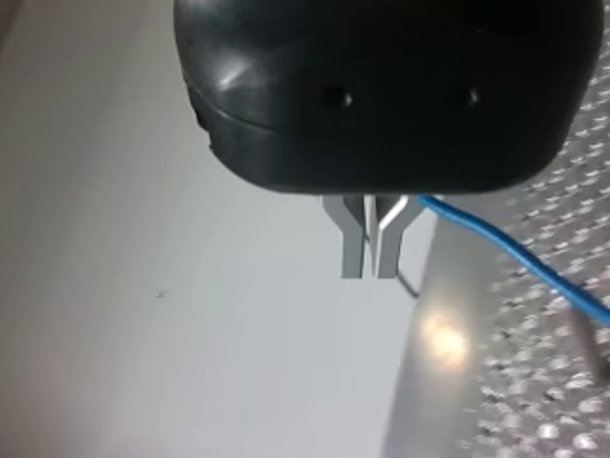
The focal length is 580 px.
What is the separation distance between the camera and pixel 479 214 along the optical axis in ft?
1.288

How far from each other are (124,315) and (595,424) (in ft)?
4.343

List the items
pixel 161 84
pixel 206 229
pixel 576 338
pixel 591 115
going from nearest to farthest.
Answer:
pixel 576 338, pixel 591 115, pixel 206 229, pixel 161 84

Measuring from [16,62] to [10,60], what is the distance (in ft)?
0.125

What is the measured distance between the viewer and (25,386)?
1546mm

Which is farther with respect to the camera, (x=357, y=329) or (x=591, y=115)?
(x=357, y=329)

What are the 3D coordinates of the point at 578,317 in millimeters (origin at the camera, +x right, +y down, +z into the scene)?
(161, 52, 336)

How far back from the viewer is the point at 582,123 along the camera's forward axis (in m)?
0.382

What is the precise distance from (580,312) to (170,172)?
137.7 cm

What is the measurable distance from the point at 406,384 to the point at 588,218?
15.4cm

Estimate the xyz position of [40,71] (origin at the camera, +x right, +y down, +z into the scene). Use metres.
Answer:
(-0.924, -0.550, 2.087)

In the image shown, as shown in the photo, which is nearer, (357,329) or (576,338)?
(576,338)

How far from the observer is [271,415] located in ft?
3.956

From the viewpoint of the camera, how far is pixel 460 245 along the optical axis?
38.9 centimetres

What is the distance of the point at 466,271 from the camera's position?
380 millimetres

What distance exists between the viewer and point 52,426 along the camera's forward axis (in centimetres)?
145.4

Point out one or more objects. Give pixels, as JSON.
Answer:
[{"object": "cable", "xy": [570, 291]}]

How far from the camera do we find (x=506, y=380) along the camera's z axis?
343mm
